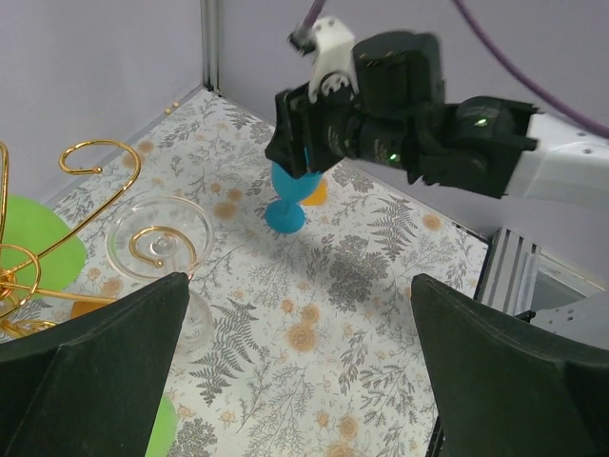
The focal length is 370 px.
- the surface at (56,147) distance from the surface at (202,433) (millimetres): 492
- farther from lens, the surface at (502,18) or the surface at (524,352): surface at (502,18)
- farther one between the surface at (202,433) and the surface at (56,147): surface at (56,147)
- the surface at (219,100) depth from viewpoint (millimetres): 824
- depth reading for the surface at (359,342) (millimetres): 591
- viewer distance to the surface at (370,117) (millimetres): 351
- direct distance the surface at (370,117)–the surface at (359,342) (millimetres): 373
